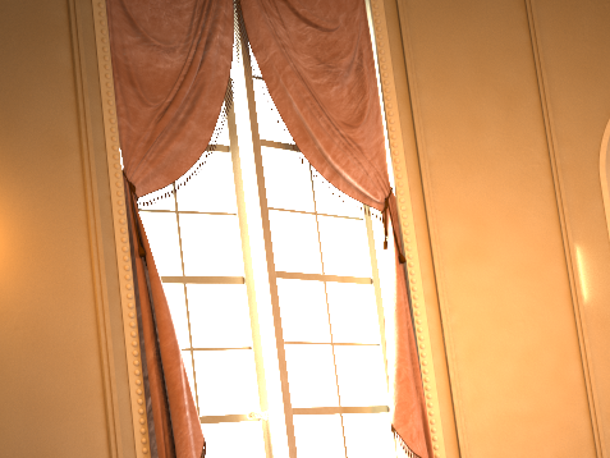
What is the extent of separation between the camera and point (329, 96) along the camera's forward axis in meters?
5.42

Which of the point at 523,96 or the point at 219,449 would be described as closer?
the point at 219,449

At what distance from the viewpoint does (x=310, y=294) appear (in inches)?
205

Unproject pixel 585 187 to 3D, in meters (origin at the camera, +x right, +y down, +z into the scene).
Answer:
(1.36, -0.21, 5.48)

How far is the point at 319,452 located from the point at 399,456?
1.18ft

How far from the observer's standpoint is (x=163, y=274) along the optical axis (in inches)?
197

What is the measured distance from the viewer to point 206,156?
504 cm

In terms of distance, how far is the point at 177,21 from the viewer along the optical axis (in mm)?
5184

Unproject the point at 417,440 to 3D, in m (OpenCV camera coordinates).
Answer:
(0.49, 0.93, 4.91)

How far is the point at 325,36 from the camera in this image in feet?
18.0

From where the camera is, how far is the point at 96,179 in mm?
4659

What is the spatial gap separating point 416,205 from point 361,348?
0.72 meters

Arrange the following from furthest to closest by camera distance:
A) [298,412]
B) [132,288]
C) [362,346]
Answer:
[362,346] > [298,412] > [132,288]

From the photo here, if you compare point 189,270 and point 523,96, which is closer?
point 189,270

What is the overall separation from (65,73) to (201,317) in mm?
1144

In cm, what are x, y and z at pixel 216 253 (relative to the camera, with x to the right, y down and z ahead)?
(-39, 12, 514)

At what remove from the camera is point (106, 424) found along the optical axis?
437cm

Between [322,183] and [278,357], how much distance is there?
850 mm

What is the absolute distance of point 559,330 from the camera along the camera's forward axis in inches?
207

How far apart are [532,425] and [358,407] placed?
32.0 inches

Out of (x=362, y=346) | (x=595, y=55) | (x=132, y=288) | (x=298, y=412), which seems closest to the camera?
(x=132, y=288)

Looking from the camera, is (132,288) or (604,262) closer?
(132,288)

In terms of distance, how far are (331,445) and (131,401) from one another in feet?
3.32
